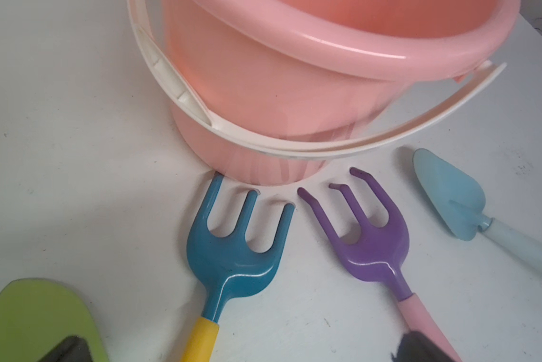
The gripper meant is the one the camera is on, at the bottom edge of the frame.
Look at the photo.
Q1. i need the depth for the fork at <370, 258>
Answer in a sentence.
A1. The fork at <370, 258> appears at a camera distance of 0.264 m.

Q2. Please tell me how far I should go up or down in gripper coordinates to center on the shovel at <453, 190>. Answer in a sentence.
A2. The up/down offset of the shovel at <453, 190> from the tool axis, in the gripper frame, is 0.079 m down.

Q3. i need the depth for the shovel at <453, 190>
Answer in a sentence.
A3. The shovel at <453, 190> appears at a camera distance of 0.324 m.

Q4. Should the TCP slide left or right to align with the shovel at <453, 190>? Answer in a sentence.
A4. Aligning the TCP with the shovel at <453, 190> requires a shift to the right.

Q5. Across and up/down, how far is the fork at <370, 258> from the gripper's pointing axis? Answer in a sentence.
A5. The alignment correction needed for the fork at <370, 258> in gripper coordinates is 0.103 m to the right and 0.095 m down.

